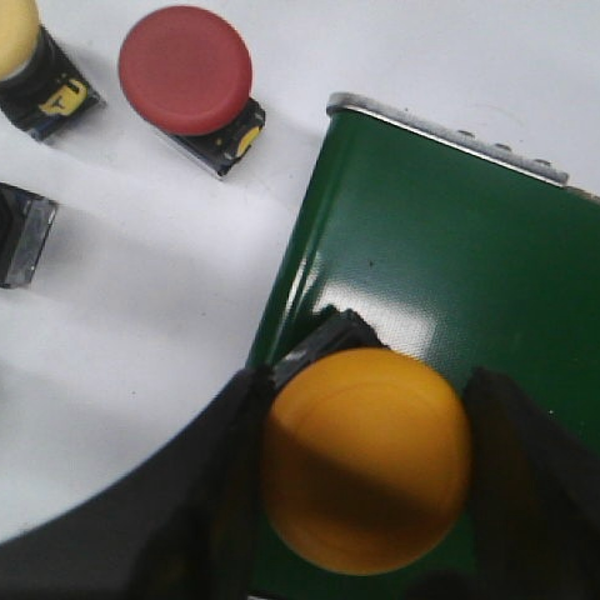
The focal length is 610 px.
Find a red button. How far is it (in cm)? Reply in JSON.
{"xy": [185, 61], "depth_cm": 18.3}
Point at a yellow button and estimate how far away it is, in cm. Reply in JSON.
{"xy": [365, 446], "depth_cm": 10.4}
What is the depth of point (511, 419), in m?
0.09
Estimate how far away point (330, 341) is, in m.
0.17
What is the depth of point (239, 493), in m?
0.08
